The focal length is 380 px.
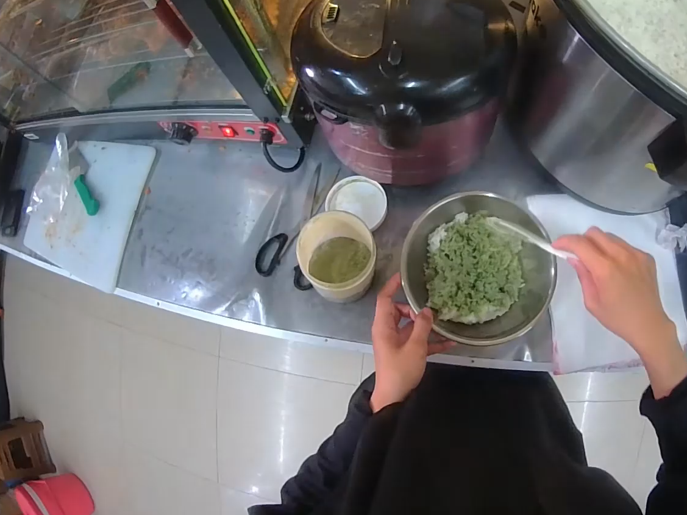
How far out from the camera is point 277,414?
5.348ft

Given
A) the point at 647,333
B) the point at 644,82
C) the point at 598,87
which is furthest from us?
the point at 598,87

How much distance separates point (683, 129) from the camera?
0.683 ft

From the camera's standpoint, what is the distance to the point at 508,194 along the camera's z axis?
0.54m

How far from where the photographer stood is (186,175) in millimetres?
643

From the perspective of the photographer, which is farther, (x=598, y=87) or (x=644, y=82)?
(x=598, y=87)

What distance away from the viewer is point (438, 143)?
469 millimetres

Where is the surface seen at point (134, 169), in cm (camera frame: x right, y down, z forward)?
(-42.4, -16.5, 65.1)

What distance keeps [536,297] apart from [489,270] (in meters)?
0.07

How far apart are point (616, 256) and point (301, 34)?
0.42 m

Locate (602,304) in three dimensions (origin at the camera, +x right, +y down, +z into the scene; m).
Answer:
(0.239, 0.047, 0.291)

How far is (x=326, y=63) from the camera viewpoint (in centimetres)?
39.1

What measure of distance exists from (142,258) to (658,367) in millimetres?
763

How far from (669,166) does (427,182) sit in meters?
0.36

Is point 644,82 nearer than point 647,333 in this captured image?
Yes

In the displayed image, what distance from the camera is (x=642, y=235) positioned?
0.47 m

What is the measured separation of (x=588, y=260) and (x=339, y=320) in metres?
0.34

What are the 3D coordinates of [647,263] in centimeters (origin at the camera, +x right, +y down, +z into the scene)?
(28.7, 0.8, 27.4)

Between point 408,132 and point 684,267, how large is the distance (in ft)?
1.69

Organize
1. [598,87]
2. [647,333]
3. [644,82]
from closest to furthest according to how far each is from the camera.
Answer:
[644,82], [647,333], [598,87]

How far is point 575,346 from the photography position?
0.45m

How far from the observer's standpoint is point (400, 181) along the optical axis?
55.8 cm
